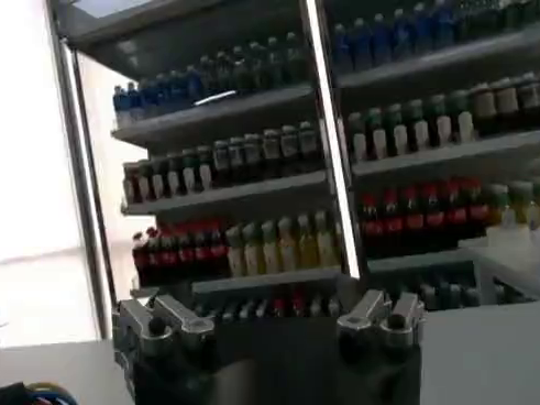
The surface at (30,314) vs the surface at (133,210): is the first one nearer the camera? (yes/no)
No

So how much further back is the surface at (3,176) than the surface at (312,282), then (meters)?
About 0.90 m

Distance of the surface at (133,210) relative to the surface at (112,359) (meters)?
About 1.03 m

Looking at this photo, would you say the surface at (68,153) is nearer to the camera than the surface at (112,359)? (yes/no)
No

Tell me how far into the scene the surface at (255,106) sits, measured from the camera. Report lengths in meters.
About 1.47 m

distance the surface at (68,153) and the surface at (255,106)
Report lengths in meters.
About 1.50 m

